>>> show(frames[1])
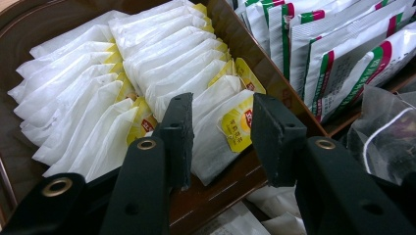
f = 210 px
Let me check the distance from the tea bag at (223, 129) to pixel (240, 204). 42 mm
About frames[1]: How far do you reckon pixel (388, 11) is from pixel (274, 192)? 119 mm
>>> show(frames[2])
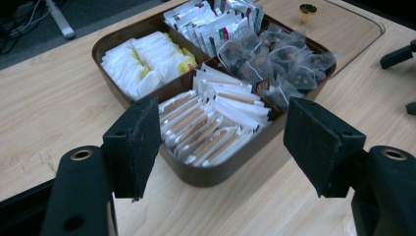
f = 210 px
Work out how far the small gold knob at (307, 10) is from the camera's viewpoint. 401 mm
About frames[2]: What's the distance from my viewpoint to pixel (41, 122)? 295 mm
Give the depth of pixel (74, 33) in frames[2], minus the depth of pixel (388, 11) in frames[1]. 1446 mm
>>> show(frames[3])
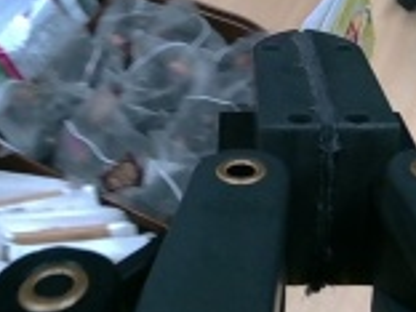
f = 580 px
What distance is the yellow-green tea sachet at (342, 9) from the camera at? 163 mm
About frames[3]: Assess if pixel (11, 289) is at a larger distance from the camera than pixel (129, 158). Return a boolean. False
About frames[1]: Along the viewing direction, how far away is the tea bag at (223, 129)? 123 mm
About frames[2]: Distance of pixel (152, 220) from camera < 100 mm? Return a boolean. False
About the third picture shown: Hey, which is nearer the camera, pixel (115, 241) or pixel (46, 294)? Pixel (46, 294)
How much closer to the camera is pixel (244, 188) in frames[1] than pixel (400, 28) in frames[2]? 330 mm
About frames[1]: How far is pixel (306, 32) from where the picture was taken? 108 mm
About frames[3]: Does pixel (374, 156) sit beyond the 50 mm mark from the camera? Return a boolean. True
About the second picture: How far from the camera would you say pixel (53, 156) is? 266 mm
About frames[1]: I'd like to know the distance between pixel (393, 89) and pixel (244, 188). 97 mm
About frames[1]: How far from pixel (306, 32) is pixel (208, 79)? 56 mm
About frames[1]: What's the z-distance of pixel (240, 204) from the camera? 113 mm
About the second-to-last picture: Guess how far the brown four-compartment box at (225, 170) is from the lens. 223 mm
